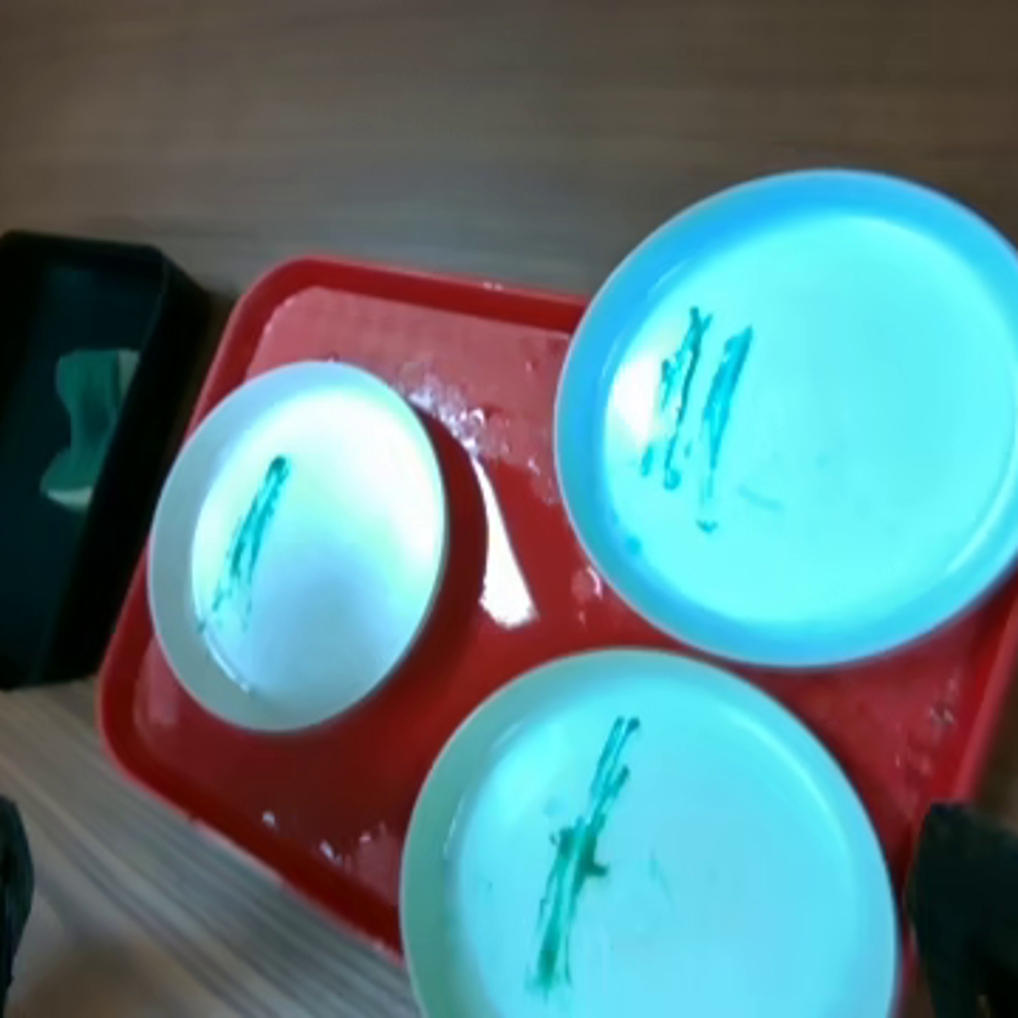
the top plate at (812, 408) est. width	18 cm
the tray at (303, 796) distance from lens	44 cm
camera range to the top plate at (812, 408)	35 cm
